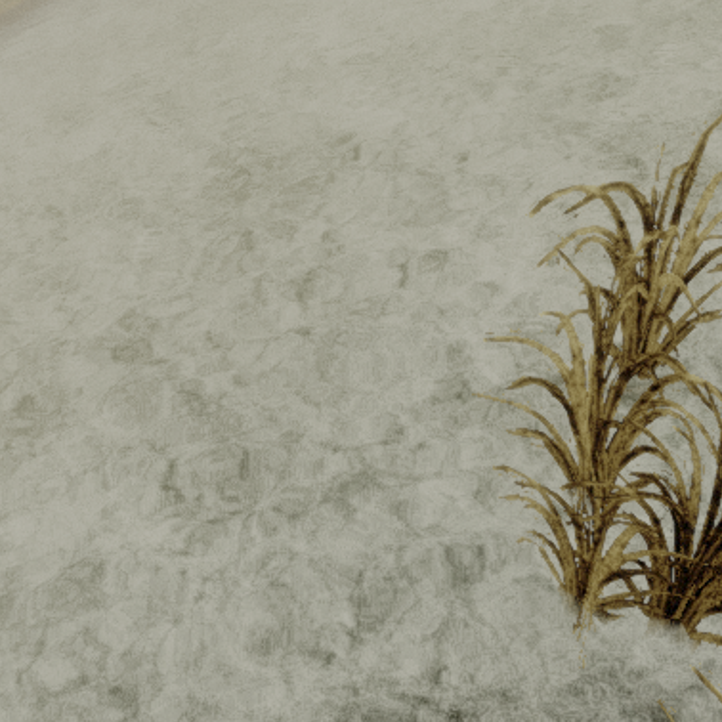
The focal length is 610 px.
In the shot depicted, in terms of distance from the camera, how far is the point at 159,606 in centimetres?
347

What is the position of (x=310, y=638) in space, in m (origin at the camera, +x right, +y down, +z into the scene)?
(-0.28, 1.35, 3.26)

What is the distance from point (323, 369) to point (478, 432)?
111 cm

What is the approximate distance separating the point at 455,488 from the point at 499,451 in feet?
1.09

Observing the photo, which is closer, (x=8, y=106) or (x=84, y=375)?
(x=84, y=375)

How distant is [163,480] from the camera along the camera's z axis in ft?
13.0

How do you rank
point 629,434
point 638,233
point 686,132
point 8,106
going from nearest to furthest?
point 629,434
point 638,233
point 686,132
point 8,106

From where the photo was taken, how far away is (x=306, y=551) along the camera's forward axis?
3.53 m

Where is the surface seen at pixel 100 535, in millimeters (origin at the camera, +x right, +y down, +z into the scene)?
(-1624, 1062, 3791)

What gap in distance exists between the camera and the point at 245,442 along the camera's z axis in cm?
403

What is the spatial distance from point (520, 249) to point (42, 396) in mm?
3826

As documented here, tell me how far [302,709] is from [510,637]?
1.02m

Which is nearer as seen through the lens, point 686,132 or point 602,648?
point 602,648

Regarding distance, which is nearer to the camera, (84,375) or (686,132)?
(84,375)

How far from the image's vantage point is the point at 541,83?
237 inches

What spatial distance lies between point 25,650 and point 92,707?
0.56 m

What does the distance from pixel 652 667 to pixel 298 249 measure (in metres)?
3.53

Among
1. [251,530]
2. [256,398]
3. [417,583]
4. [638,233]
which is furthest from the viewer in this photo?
[638,233]

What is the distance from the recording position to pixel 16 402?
461 cm

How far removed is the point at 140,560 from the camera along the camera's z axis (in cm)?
365

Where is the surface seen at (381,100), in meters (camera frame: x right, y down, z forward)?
(0.22, -2.86, 6.41)

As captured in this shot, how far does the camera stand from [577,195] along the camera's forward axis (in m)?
4.90

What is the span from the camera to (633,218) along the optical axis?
15.2ft
